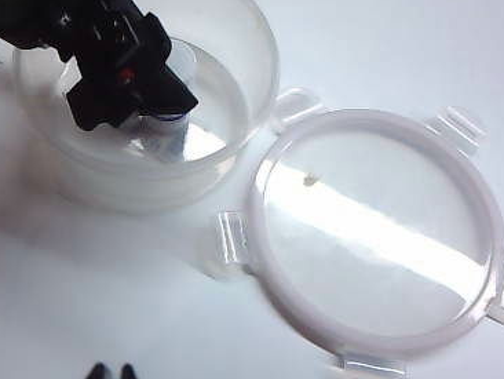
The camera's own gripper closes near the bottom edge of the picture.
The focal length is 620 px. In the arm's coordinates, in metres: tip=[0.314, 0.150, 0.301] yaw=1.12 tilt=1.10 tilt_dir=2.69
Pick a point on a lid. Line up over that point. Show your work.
Lid: at (372, 230)
Spot straight below the gripper: below the picture
Gap right in the picture ≈ 0.134 m
Gap up in the picture ≈ 0.132 m
Picture right, in the arm's axes = (cos(yaw), sin(yaw)) = (cos(1.12), sin(1.12)) = (0.436, 0.900)
Picture up, in the arm's axes = (-sin(yaw), cos(yaw)) = (-0.900, 0.436)
Move = gap right × picture right + gap up × picture up = 0.134 × (0.436, 0.900) + 0.132 × (-0.900, 0.436) = (-0.060, 0.178) m
Target = tip + move = (0.314, 0.150) + (-0.060, 0.178) = (0.254, 0.328) m
Distance to move = √((-0.060)² + 0.178²) = 0.188 m
Already lined up (within 0.02 m)? 0.188 ≥ 0.02, so no
